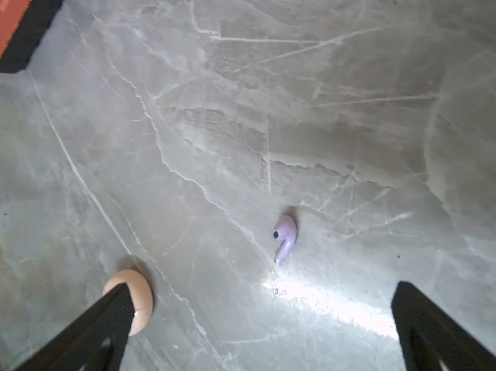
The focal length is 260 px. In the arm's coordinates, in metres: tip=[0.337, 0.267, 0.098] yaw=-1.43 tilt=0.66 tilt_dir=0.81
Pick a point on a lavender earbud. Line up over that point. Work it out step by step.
Lavender earbud: at (286, 232)
Going straight down, the gripper lands at: (314, 239)
Gap right in the picture ≈ -0.014 m
Gap up in the picture ≈ 0.005 m
Picture right, in the arm's axes = (cos(yaw), sin(yaw)) = (cos(-1.43), sin(-1.43)) = (0.140, -0.990)
Picture up, in the arm's axes = (-sin(yaw), cos(yaw)) = (0.990, 0.140)
Move = gap right × picture right + gap up × picture up = -0.014 × (0.140, -0.990) + 0.005 × (0.990, 0.140) = (0.003, 0.015) m
Goal = tip + move = (0.337, 0.267) + (0.003, 0.015) = (0.340, 0.282) m
Distance to move = √(0.003² + 0.015²) = 0.015 m
Lined up before the move (within 0.02 m)? 0.015 < 0.02, so yes
